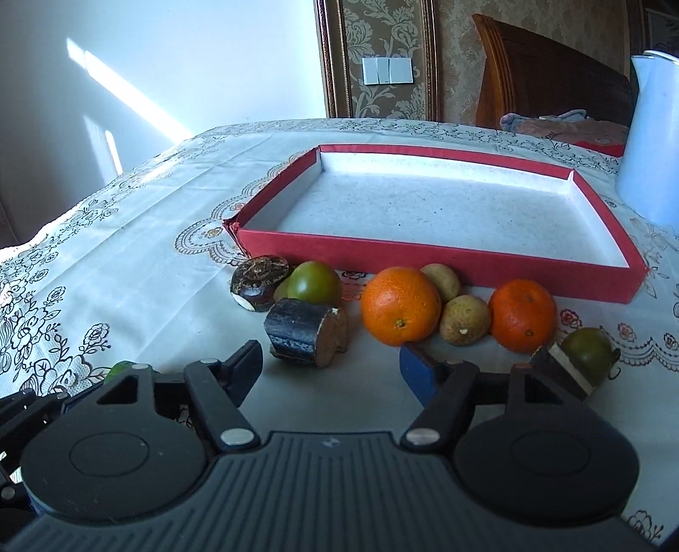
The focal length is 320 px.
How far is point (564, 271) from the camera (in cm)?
16.2
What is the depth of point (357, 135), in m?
0.497
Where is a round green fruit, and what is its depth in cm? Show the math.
Position in the image: (314, 282)
Opposite edges: (287, 278), (341, 286)
Span in pixels = √((341 - 287)² + (286 - 278)²) = 55 px
Physical span ≈ 3.3 cm
Distance = focal length · physical span / span in pixels = 320 · 3.3 / 55 = 19.2 cm
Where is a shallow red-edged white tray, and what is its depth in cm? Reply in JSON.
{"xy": [361, 207], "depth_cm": 29.7}
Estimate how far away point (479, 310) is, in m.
0.151
